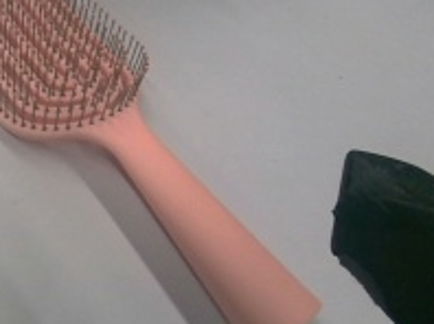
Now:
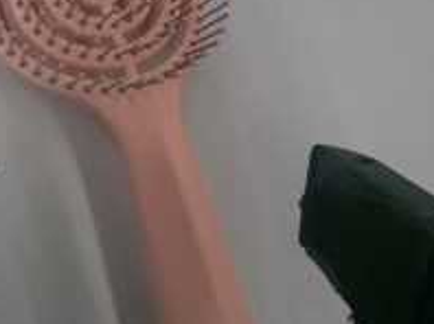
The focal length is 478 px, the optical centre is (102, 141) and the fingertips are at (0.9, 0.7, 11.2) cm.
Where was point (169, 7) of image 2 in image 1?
[111, 73]
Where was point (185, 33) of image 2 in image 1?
[127, 82]
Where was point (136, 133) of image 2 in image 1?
[123, 139]
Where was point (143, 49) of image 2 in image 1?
[106, 97]
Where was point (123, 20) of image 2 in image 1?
[87, 87]
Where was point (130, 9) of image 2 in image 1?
[88, 81]
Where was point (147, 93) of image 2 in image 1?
[118, 116]
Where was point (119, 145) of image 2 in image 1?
[114, 157]
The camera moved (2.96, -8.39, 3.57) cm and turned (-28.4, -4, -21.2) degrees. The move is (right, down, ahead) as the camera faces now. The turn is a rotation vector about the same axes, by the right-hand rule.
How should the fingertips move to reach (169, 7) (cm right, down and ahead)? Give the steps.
In image 1: (111, 73)
Lens distortion: small
With the camera's turn undone = (111, 73) rotated by (28.4, 4, 21.2) degrees = (231, -189)
Shift in y = -189 - 7 = -196 px
Pixels from centre = -189 - 141 = -330 px
Depth = (focal length * move down - pixels from centre * move ahead) / shift = (478 * (-8.39) - (-330) * 3.57) / (-196) = (-4010.42 - (-1178.1)) / (-196) = -2832.32 / (-196) = 14.5 cm
Right of the camera = (x - centre x) * depth / focal length = (169 - 102) * 14.5 / 478 = 2.0 cm
Down from the camera = (y - centre y) * depth / focal length = (7 - 141) * 14.5 / 478 = -4.1 cm
Offset = (right, down, depth) - fingertips = (2.0, -4.1, 14.5) - (0.9, 0.7, 11.2) = (1.1, -4.8, 3.3) cm
Between the fingers? no
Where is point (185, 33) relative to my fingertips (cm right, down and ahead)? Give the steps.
In image 1: (127, 82)
Lens distortion: small
With the camera's turn undone = (127, 82) rotated by (28.4, 4, 21.2) degrees = (244, -169)
Shift in y = -169 - 33 = -202 px
Pixels from centre = -169 - 141 = -310 px
Depth = (focal length * move down - pixels from centre * move ahead) / shift = (478 * (-8.39) - (-310) * 3.57) / (-202) = (-4010.42 - (-1106.7)) / (-202) = -2903.72 / (-202) = 14.4 cm
Right of the camera = (x - centre x) * depth / focal length = (185 - 102) * 14.4 / 478 = 2.5 cm
Down from the camera = (y - centre y) * depth / focal length = (33 - 141) * 14.4 / 478 = -3.3 cm
Offset = (right, down, depth) - fingertips = (2.5, -3.3, 14.4) - (0.9, 0.7, 11.2) = (1.6, -4.0, 3.2) cm
Between the fingers? no
